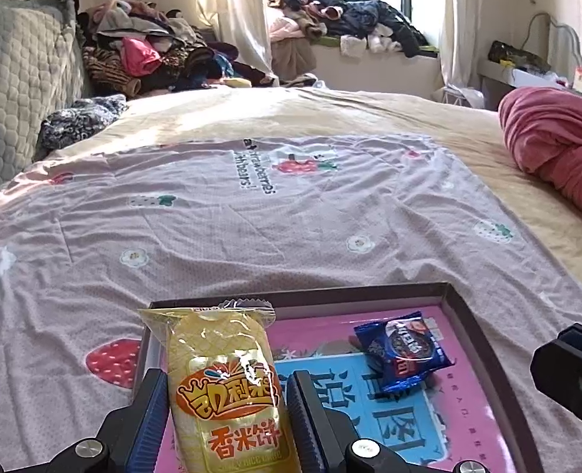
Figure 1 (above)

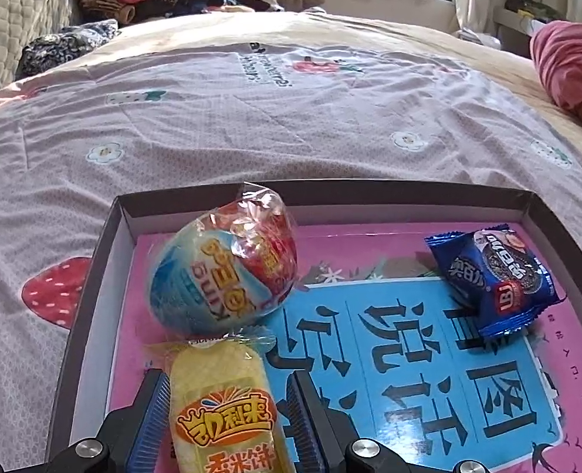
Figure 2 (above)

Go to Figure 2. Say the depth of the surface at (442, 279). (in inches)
8.0 inches
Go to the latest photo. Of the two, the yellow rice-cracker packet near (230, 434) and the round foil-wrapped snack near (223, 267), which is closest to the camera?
the yellow rice-cracker packet
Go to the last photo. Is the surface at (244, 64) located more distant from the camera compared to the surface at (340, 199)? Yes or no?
yes
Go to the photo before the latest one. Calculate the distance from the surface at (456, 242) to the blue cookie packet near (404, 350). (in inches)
9.4 inches
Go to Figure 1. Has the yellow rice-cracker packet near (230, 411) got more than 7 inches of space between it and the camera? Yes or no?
no
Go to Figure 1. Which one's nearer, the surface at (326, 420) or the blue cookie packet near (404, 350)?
the surface at (326, 420)
